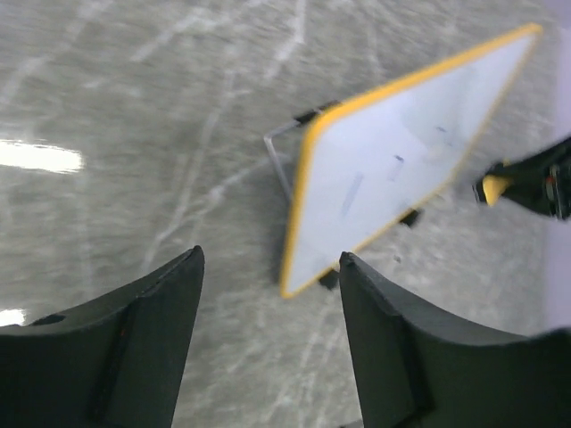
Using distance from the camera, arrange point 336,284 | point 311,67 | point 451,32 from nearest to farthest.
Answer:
point 311,67, point 336,284, point 451,32

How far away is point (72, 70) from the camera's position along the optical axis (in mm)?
263

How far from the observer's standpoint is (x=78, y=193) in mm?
267

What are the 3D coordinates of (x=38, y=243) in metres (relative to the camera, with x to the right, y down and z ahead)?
(-0.181, 0.020, 0.254)

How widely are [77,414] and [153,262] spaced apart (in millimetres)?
242

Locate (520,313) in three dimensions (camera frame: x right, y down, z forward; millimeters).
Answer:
(446, 184, 652)

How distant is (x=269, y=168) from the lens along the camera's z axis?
14.05 inches

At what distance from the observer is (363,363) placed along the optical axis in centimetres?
10.8

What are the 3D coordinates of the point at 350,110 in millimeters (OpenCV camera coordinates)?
(38, -60, 198)

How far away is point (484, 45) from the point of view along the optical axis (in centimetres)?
27.2

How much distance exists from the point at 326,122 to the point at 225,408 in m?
0.291

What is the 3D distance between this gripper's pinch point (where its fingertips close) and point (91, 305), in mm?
75

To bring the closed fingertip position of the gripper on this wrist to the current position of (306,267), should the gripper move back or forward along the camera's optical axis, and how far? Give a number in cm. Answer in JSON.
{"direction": "forward", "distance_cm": 17.5}

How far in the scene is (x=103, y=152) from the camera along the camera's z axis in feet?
0.903

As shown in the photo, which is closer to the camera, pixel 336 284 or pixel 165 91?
pixel 165 91

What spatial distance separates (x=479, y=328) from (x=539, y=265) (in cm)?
78.0

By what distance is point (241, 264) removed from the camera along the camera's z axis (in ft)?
1.122

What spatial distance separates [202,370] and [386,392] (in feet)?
0.917

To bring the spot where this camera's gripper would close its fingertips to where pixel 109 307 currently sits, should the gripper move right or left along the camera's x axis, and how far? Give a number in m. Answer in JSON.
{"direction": "left", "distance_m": 0.037}

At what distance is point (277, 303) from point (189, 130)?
0.193m

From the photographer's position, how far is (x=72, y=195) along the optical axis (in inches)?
10.43

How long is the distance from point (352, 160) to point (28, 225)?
0.779 feet

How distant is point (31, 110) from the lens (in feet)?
0.820

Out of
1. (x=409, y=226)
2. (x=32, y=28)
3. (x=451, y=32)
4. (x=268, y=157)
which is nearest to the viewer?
(x=32, y=28)

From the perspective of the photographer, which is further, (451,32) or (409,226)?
(451,32)

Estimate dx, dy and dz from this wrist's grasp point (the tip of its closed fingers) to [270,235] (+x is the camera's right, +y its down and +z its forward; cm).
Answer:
(-0.8, 0.2, 21.0)

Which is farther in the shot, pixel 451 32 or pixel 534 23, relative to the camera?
pixel 534 23
